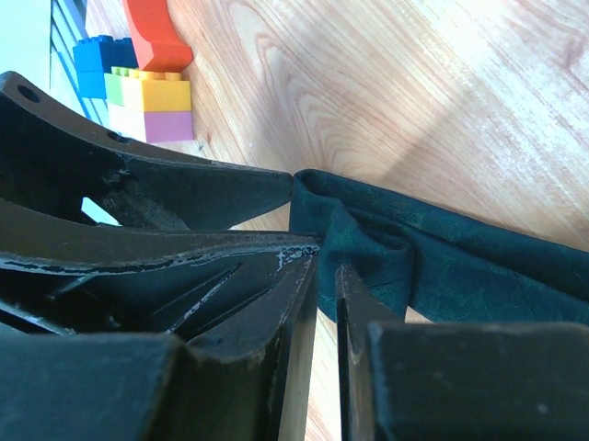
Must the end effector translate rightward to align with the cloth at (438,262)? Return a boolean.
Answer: true
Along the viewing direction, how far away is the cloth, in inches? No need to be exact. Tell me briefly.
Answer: I'd estimate 6 inches.
